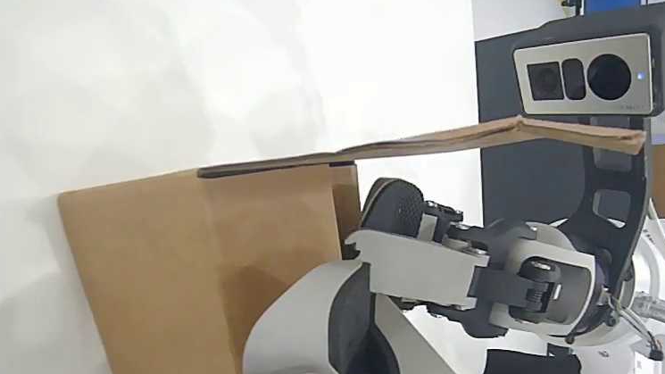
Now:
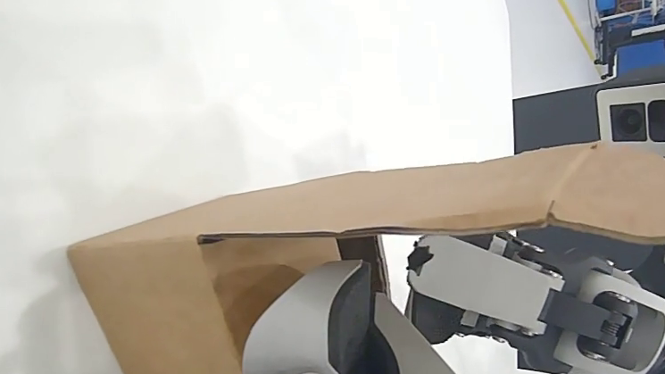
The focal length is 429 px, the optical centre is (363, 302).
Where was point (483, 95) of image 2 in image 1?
[442, 37]
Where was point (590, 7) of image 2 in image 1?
out of view
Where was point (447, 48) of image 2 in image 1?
out of view
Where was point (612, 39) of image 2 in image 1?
out of view
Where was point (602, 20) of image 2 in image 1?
out of view
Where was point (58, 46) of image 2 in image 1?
out of view
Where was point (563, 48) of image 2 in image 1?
out of view
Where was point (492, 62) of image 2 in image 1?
out of view
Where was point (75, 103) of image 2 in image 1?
out of view
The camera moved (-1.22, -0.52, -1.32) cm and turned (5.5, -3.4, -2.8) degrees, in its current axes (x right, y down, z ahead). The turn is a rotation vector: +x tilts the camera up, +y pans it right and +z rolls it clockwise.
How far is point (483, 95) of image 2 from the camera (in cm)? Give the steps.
In image 1: (442, 37)
Lens distortion: small
Corrected for the turn = (442, 37) rotated by (-5.5, 3.4, 2.8) degrees = (475, 92)
Shift in x = 475 − 483 = -8 px, too small to triangulate
Depth by eye ≈ 48.1 cm
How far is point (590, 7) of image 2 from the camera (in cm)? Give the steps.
In image 1: out of view, so can't triangulate
Depth by eye ≈ 540.8 cm
